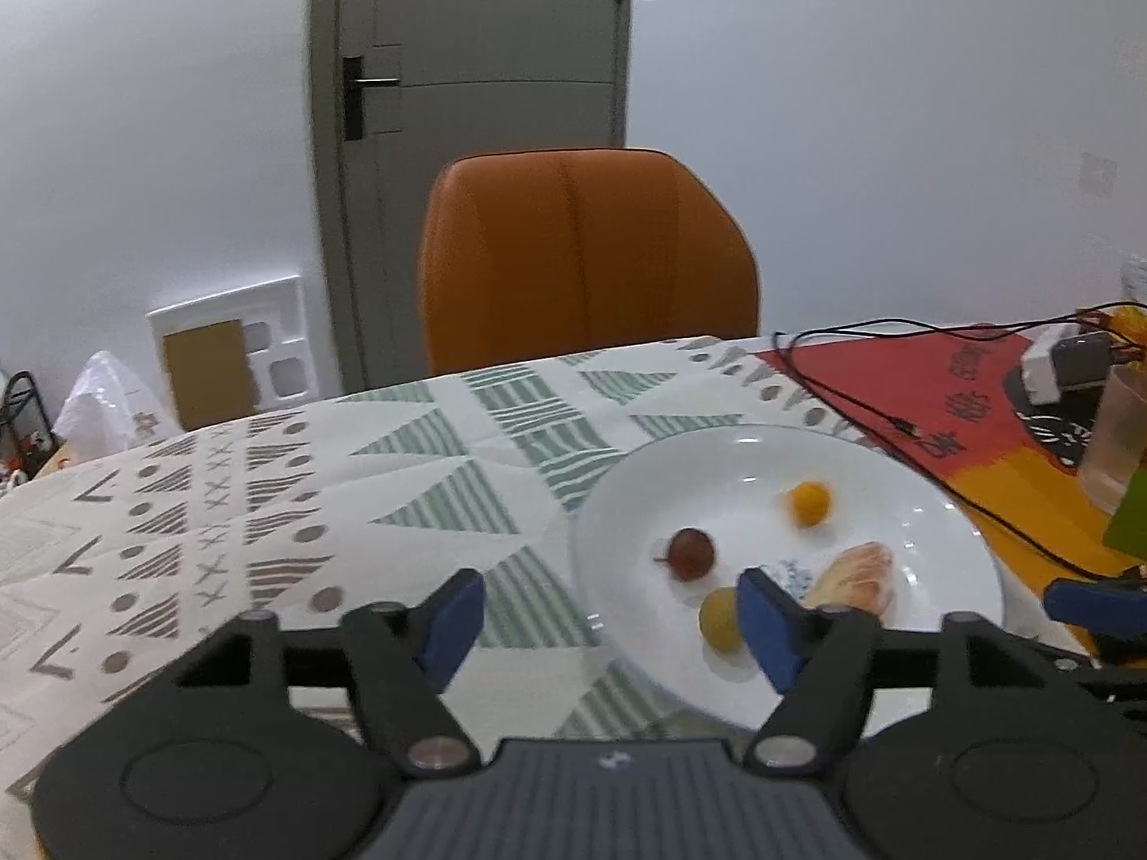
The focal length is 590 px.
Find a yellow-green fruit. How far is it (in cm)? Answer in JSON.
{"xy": [719, 616], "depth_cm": 23.2}
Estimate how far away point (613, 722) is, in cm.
21.2
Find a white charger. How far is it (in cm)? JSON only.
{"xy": [1048, 366], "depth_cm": 45.8}
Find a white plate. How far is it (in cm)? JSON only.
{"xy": [921, 512], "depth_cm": 28.4}
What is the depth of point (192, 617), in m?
0.230
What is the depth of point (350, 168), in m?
1.296
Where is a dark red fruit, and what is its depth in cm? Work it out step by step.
Location: (691, 552)
Edges: (676, 580), (703, 532)
Size in the image = √((703 - 676)² + (580 - 532)²) = 55 px
Actual size ≈ 2.6 cm
Distance = focal length · actual size / size in the image = 590 · 2.6 / 55 = 27.9 cm
